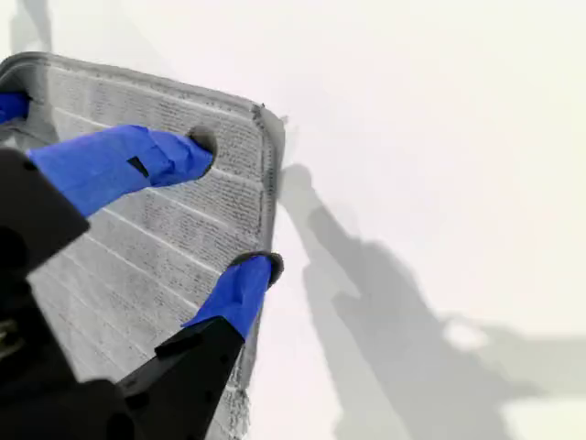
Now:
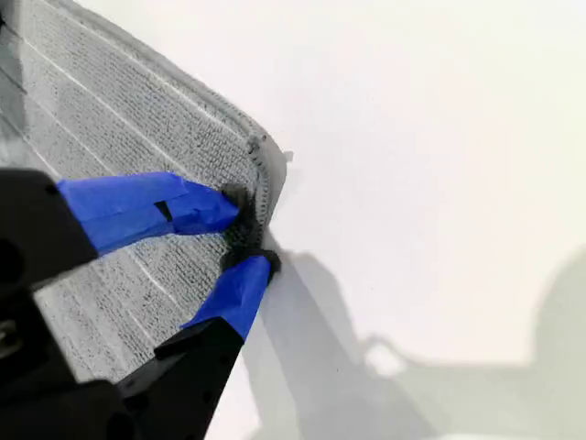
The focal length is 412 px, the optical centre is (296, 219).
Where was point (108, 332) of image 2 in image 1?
hidden
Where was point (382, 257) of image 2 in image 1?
[424, 219]
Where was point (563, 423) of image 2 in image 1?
out of view
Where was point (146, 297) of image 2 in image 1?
hidden
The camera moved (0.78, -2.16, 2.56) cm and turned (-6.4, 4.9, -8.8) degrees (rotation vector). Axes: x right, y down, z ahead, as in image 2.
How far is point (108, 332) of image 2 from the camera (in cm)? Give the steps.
In image 1: hidden, so can't triangulate
Depth by eye ~ 20.1 cm
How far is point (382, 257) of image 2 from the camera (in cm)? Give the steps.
In image 1: (424, 219)
Lens distortion: small
With the camera's turn undone = (424, 219) rotated by (6.4, -4.9, 8.8) degrees = (389, 190)
Disparity in y = 190 - 257 = -67 px
Pixels from centre = 190 - 219 = -29 px
Depth = (focal length * move down - pixels from centre * move ahead) / disparity = (412 * (-2.16) - (-29) * 2.56) / (-67) = (-889.92 - (-74.24)) / (-67) = -815.68 / (-67) = 12.2 cm
